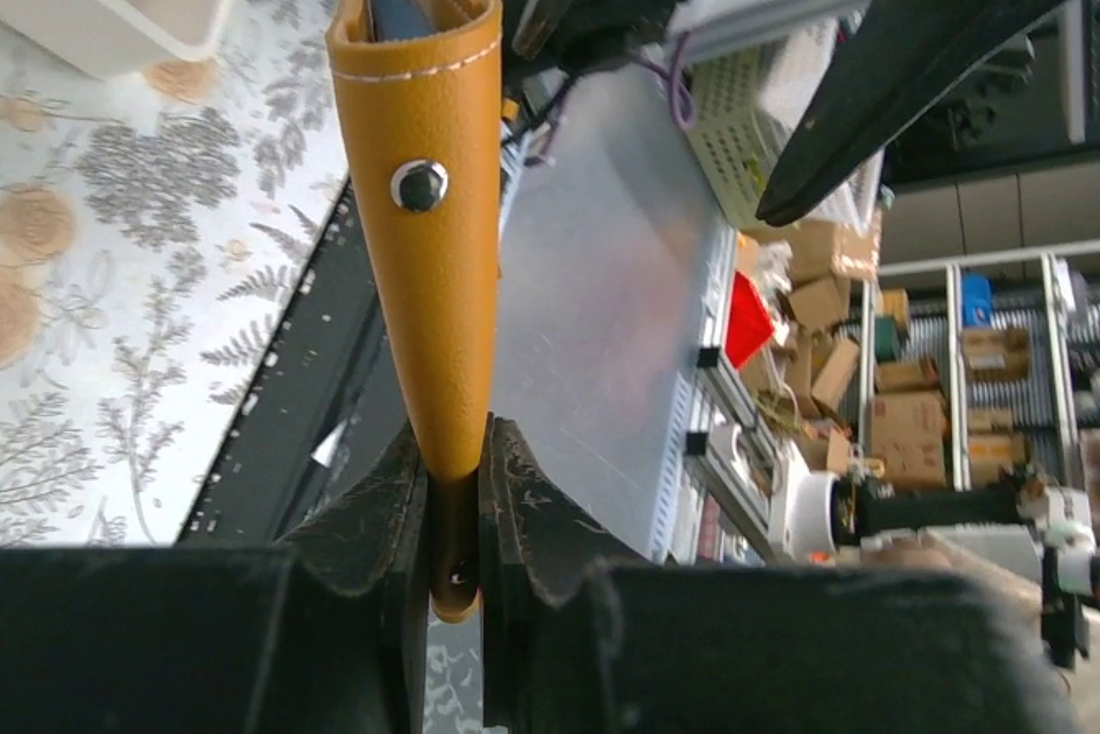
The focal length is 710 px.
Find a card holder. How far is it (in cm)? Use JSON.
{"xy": [416, 84], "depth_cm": 7.6}
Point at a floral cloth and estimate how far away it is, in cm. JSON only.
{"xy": [43, 224], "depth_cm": 27.5}
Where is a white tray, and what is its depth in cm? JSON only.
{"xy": [120, 5], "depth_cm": 24.2}
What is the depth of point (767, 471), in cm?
96.1
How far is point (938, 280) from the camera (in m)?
3.892
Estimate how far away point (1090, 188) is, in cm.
376.2
